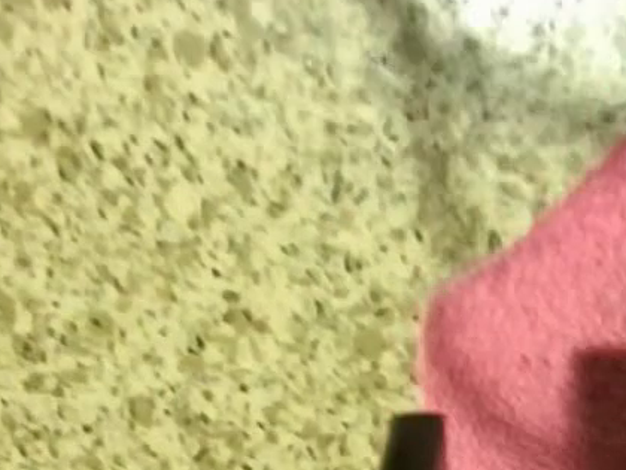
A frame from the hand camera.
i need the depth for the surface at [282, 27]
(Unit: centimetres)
24.0 centimetres
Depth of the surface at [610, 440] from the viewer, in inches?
8.6 inches
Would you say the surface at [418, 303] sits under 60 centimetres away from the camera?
yes
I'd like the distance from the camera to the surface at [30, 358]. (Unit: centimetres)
28.3 centimetres
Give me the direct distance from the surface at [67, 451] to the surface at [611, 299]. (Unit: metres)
0.145 metres
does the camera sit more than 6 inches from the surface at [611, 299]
yes
